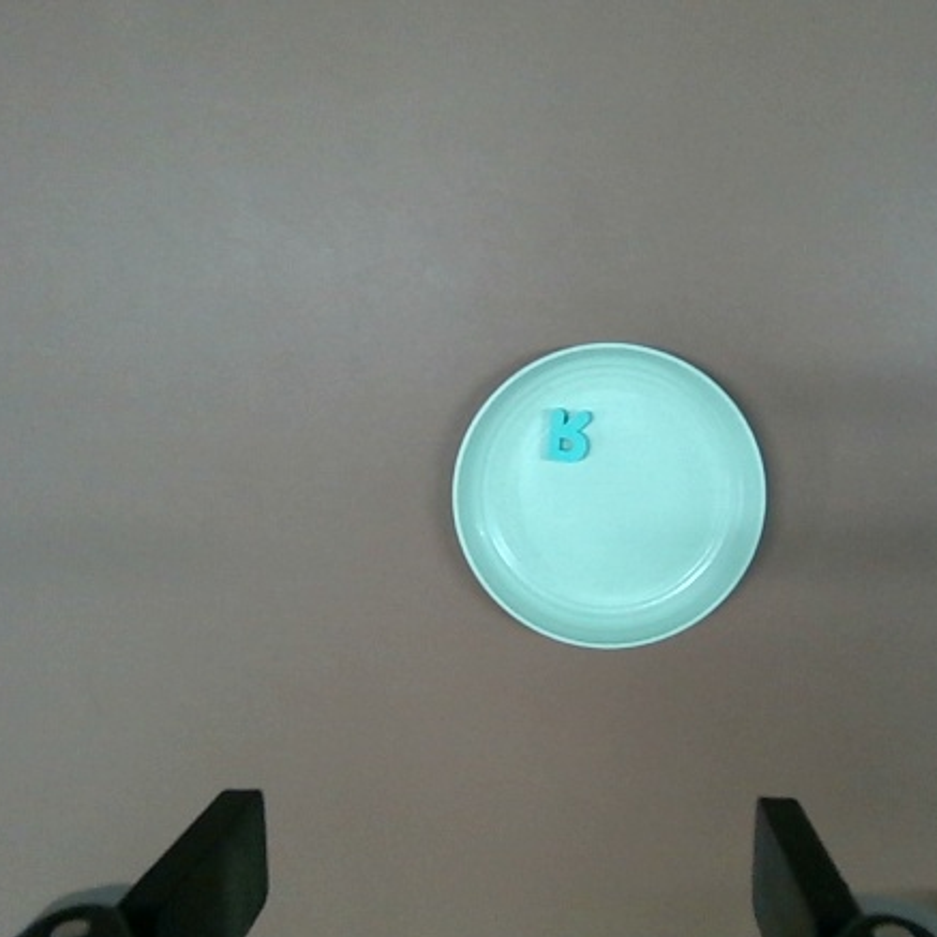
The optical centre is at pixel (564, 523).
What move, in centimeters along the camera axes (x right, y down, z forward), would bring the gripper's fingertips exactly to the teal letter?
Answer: (1.4, -11.4, 38.1)
